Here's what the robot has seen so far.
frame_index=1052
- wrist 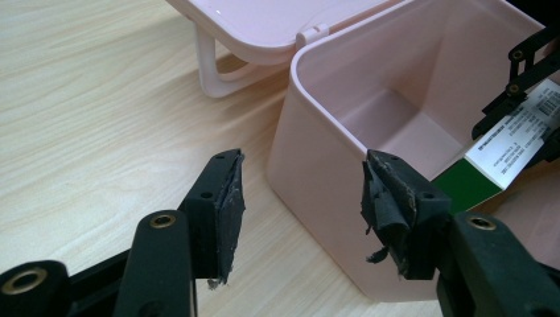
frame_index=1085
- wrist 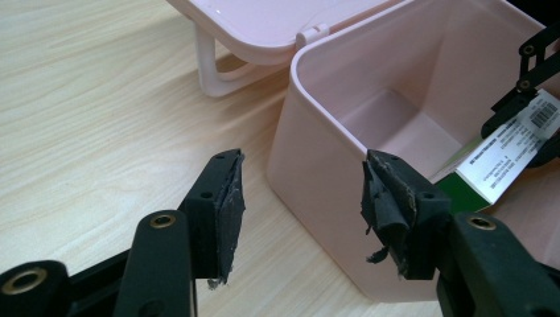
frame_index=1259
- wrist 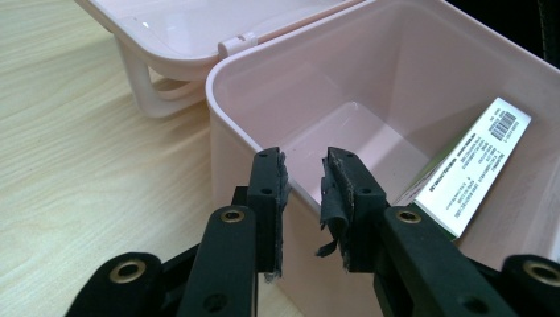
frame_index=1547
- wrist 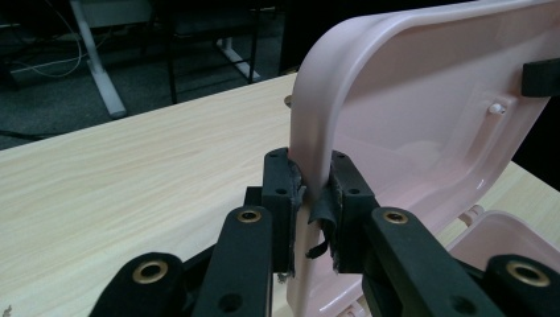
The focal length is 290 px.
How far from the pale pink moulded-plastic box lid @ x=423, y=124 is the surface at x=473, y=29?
6.0 cm or so.
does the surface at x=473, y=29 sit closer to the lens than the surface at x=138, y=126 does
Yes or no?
yes
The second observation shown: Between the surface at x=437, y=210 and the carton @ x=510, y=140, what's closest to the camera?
The surface at x=437, y=210 is nearer.
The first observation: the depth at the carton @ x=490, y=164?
17.3 cm, roughly.
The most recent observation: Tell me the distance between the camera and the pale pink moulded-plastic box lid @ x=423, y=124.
Its depth is about 18.3 cm.
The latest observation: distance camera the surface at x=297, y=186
I'd estimate 8.9 cm.
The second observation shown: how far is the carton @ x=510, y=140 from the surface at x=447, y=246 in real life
It comes to 17.2 cm.
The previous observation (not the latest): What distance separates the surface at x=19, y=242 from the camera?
18.8 cm, roughly.
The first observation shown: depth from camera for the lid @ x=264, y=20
The depth is 21.1 cm.
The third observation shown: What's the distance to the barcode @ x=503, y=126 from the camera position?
Close to 19.8 cm.
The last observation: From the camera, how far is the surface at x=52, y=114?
128.1 cm or so.
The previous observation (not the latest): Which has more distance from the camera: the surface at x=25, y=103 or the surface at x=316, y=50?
The surface at x=25, y=103 is further.
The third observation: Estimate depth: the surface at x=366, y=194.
Roughly 7.6 cm.
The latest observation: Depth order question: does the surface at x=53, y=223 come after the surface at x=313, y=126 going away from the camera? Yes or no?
yes
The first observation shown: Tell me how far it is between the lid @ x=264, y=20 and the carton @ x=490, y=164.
17.9 cm or so.
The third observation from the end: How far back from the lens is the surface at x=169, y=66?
The camera is 29.6 cm from the surface at x=169, y=66.
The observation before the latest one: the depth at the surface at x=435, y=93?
Looks like 25.7 cm.
